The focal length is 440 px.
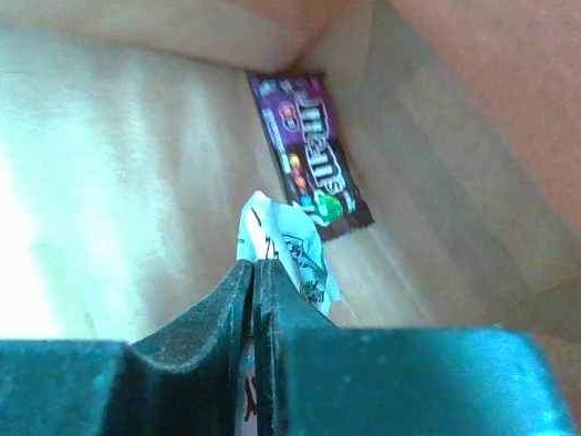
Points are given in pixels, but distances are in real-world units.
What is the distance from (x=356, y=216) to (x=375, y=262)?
0.122 feet

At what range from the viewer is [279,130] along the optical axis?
31.2cm

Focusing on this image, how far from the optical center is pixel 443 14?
233mm

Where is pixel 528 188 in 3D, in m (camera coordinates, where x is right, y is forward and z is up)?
(0.153, 0.283, 0.019)

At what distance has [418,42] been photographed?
0.31 meters

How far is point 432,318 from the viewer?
1.059ft

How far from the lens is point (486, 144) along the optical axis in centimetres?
29.2

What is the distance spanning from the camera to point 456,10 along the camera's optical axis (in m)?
0.22

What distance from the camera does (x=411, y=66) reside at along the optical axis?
31.5 centimetres

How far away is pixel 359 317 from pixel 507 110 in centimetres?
16.2

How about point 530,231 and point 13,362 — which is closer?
point 13,362

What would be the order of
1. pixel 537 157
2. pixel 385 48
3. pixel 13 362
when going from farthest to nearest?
1. pixel 385 48
2. pixel 537 157
3. pixel 13 362

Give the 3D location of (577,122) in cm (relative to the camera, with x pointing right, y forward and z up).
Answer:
(13.1, 20.0, 4.4)

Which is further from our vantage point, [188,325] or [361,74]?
[361,74]

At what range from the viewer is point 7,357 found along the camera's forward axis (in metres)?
0.03

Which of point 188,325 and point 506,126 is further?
point 506,126

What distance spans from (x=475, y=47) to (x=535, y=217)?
4.74 inches

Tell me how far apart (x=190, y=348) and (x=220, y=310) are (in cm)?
2.2

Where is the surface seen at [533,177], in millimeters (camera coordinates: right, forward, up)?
(151, 272, 25)

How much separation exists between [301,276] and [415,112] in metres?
0.21

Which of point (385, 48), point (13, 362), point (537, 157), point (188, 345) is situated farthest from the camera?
point (385, 48)

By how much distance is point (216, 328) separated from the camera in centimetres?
8.4

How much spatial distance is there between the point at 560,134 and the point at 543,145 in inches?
0.79
